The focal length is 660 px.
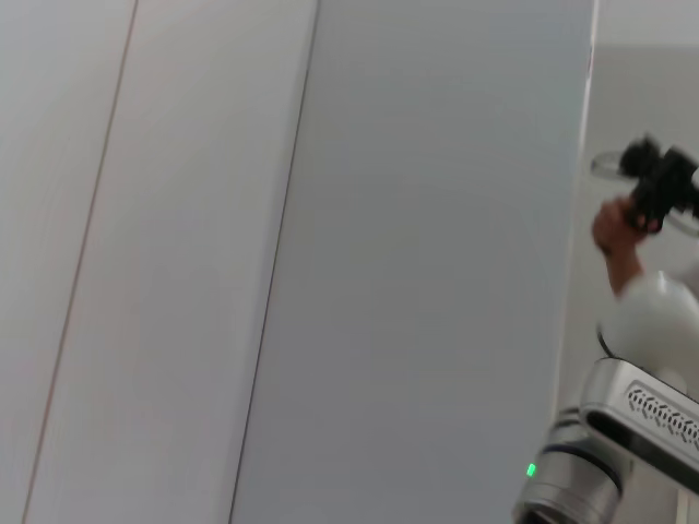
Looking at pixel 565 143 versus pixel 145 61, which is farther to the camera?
pixel 565 143

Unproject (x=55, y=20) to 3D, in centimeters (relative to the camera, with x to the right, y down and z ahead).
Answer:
(-21.3, -18.2, 49.9)

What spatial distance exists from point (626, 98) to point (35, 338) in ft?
5.82

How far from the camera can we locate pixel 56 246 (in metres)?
0.52

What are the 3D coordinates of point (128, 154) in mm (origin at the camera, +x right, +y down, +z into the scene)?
(-189, -98, 591)

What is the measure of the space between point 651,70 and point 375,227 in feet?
4.49

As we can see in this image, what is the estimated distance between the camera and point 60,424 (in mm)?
544

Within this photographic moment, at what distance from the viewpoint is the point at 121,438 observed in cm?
62.5

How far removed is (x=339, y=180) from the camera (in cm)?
89.3

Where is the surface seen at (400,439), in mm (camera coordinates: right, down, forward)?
(72, 217, 828)

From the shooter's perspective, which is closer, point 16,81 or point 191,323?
point 16,81

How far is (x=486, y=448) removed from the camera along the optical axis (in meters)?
0.81

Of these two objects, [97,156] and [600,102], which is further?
[600,102]

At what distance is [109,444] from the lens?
610mm

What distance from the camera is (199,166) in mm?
699

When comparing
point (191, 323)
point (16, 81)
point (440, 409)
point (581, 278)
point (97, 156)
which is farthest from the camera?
point (581, 278)

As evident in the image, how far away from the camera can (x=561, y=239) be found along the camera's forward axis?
0.83 meters

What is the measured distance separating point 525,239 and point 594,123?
3.917 ft

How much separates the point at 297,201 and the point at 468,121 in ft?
0.81

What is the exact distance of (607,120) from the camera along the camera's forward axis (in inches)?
73.43

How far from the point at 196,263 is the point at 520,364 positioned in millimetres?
407

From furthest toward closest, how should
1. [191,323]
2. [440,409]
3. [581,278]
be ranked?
1. [581,278]
2. [440,409]
3. [191,323]

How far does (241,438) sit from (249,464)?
0.113 feet
